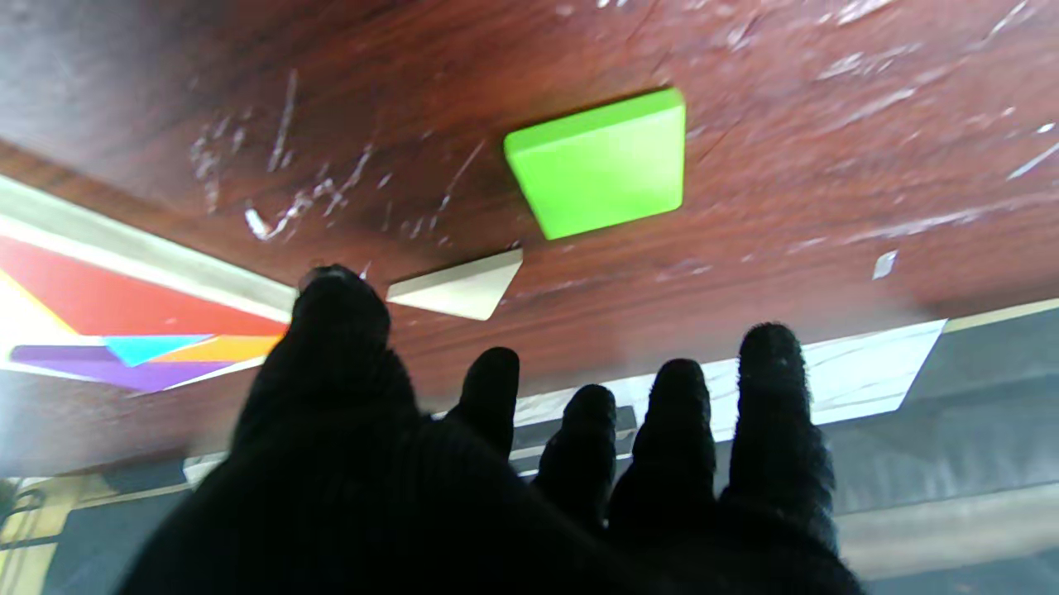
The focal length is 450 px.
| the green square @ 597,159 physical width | 5.0 centimetres |
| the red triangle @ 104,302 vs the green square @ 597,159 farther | the red triangle |
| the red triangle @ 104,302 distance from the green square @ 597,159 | 18.3 centimetres |
